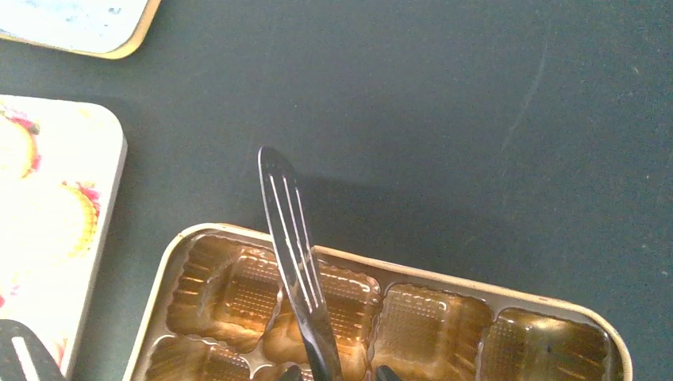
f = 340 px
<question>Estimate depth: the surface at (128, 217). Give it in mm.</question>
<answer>202 millimeters</answer>
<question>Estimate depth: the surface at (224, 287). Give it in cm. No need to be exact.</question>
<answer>18 centimeters</answer>
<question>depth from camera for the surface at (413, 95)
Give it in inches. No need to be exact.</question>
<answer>8 inches</answer>
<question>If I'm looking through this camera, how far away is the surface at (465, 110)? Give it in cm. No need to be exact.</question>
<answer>20 centimeters</answer>
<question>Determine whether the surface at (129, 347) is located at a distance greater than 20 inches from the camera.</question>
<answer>nope</answer>
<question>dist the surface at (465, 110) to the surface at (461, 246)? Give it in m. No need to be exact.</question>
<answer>0.08 meters</answer>
